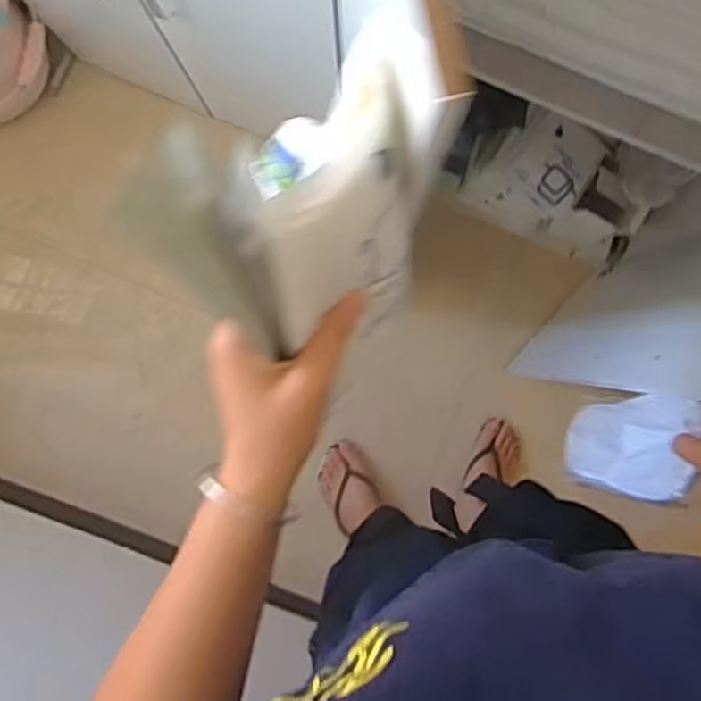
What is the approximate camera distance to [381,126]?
33.8cm

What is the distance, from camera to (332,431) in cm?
148.7

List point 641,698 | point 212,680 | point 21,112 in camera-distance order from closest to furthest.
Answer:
point 641,698, point 212,680, point 21,112

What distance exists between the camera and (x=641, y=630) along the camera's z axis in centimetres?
27.6

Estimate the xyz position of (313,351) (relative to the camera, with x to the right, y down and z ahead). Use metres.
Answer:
(-0.018, -0.003, 0.405)

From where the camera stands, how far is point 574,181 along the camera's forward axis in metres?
1.21

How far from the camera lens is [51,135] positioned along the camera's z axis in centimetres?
146.6

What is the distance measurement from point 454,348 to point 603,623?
1217 mm

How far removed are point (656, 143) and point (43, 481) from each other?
1317mm

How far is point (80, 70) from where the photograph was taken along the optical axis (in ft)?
4.96

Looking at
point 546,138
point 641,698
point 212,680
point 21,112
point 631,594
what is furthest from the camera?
point 21,112

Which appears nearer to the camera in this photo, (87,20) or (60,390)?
(87,20)

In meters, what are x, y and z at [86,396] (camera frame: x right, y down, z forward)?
(-0.508, 0.069, 1.478)

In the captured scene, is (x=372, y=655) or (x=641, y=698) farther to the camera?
(x=372, y=655)

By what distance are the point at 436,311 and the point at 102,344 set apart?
0.67 meters

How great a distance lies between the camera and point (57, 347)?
145.8 centimetres

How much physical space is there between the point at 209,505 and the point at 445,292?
111.1 cm

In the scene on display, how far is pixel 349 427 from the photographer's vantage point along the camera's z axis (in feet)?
4.89

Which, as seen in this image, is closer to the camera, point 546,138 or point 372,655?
point 372,655

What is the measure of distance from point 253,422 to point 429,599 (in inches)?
5.45

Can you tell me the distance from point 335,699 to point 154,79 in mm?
1301

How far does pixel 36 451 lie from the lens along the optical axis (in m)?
1.50

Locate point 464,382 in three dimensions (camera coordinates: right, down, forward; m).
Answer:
(0.255, 0.058, 1.492)
